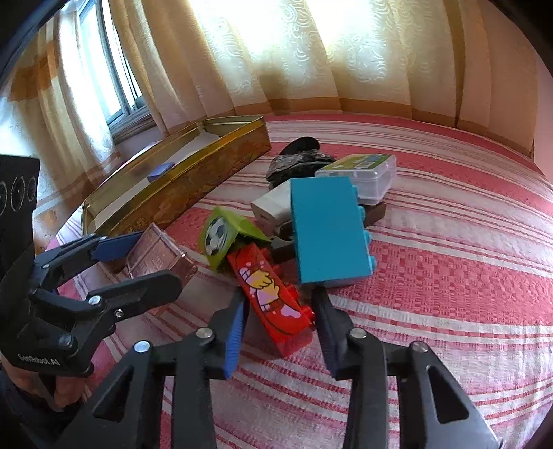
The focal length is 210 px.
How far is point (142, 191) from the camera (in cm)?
17.8
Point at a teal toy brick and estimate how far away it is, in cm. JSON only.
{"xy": [333, 256], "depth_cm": 10.6}
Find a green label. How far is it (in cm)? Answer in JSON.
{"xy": [363, 164], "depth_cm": 14.6}
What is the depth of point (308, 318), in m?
0.10
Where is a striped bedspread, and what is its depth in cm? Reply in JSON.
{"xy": [461, 245], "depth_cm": 12.6}
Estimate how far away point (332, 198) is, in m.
0.12
